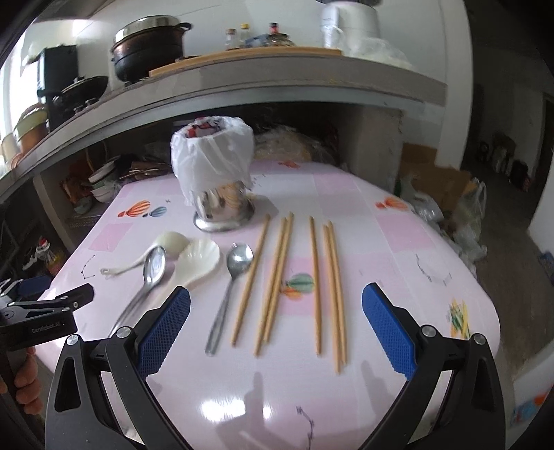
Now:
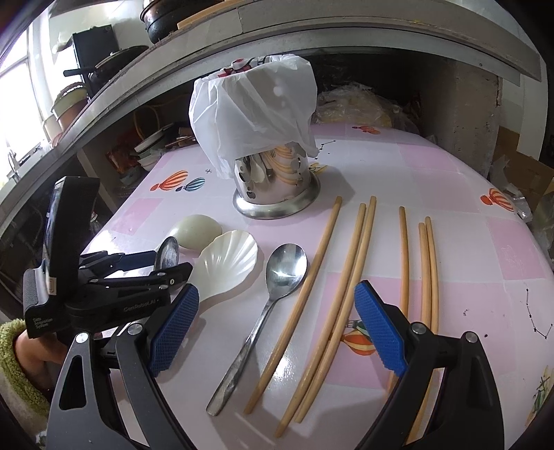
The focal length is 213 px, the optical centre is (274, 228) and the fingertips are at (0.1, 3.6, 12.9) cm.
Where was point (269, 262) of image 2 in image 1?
[229, 255]
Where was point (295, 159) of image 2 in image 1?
[238, 191]
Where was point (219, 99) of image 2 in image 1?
[196, 153]
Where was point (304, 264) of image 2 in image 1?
[251, 255]
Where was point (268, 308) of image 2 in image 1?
[231, 283]
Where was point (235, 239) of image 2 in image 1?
[203, 244]
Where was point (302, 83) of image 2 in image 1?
[246, 142]
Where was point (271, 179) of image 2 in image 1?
[223, 205]
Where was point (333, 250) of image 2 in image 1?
[266, 246]
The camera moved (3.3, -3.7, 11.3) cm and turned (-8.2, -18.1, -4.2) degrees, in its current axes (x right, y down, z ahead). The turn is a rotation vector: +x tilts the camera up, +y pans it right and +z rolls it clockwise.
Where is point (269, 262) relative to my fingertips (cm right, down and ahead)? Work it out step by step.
In image 1: (229, 255)
Lens distortion: small
Without the rotation = (229, 255) rotated by (8.2, 18.1, 4.2) degrees = (296, 223)
Disparity in y = 223 - 262 = -39 px
Pixels from centre = 223 - 228 = -5 px
Depth = (focal length · move down - pixels from centre · move ahead) / disparity = (213 · (-3.7) - (-5) · 11.3) / (-39) = (-788.1 - (-56.5)) / (-39) = -731.6 / (-39) = 18.8 cm
Right of the camera = (x - centre x) · depth / focal length = (269 - 274) · 18.8 / 213 = -0.4 cm
Down from the camera = (y - centre y) · depth / focal length = (262 - 228) · 18.8 / 213 = 3.0 cm
Offset = (right, down, depth) - fingertips = (-0.4, 3.0, 18.8) - (0.1, 3.6, 12.9) = (-0.5, -0.6, 5.9) cm
Is that point where the fingertips would close? no
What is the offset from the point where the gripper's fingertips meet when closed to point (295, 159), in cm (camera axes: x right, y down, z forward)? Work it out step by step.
In image 1: (238, 191)
Lens distortion: too large to triangulate
Depth by eye ≈ 22.0 cm
Right of the camera ≈ 2.2 cm
Down from the camera ≈ -7.5 cm
Offset = (right, down, depth) - fingertips = (2.2, -7.5, 22.0) - (0.1, 3.6, 12.9) = (2.1, -11.1, 9.1) cm
Is that point where the fingertips would close? no
